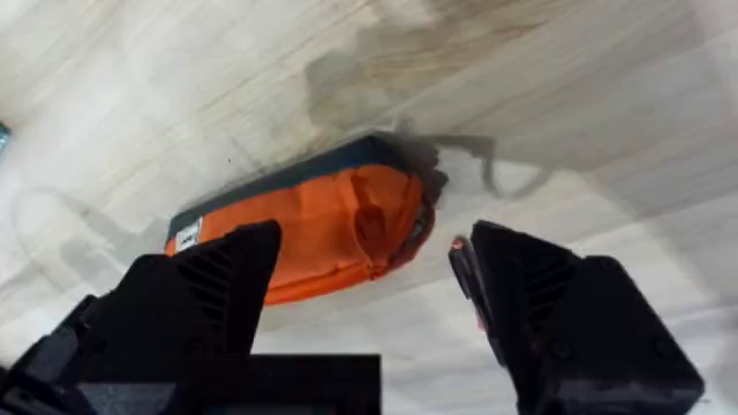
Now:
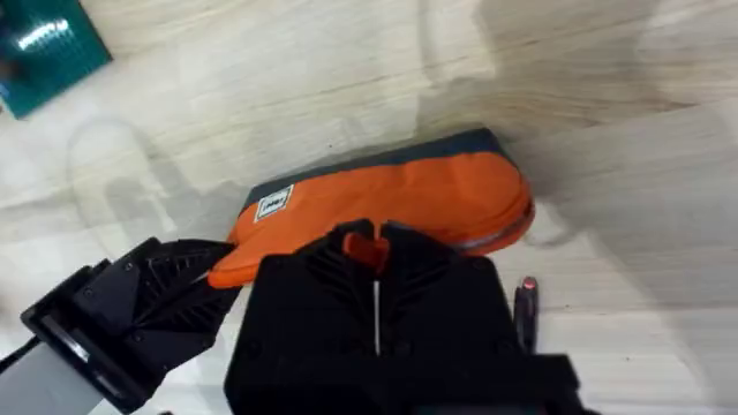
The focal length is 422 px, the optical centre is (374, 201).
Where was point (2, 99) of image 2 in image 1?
out of view
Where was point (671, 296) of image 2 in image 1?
[598, 221]
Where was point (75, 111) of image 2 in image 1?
[3, 189]
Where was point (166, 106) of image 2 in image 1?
[75, 163]
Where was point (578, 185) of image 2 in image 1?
[466, 134]
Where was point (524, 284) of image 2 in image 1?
[452, 245]
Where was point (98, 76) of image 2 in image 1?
[7, 150]
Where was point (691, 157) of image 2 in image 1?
[562, 76]
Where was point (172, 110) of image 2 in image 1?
[81, 165]
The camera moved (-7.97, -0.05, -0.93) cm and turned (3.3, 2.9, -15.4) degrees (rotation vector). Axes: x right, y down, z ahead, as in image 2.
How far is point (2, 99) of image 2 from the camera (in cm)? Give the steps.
Match in image 1: out of view, so can't triangulate
Depth ≈ 41.3 cm
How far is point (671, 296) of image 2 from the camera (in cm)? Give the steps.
Match in image 1: (598, 221)
Lens distortion: small
Without the rotation = (598, 221) rotated by (-3.3, -2.9, 15.4) degrees = (557, 300)
Parallax in x = 557 - 671 = -114 px
Pixels from centre = 557 - 374 = 183 px
Depth = (focal length · move right - pixels from centre · move ahead) / parallax = (422 · (-7.97) - 183 · (-0.93)) / (-114) = (-3363.34 - (-170.19)) / (-114) = -3193.15 / (-114) = 28.0 cm
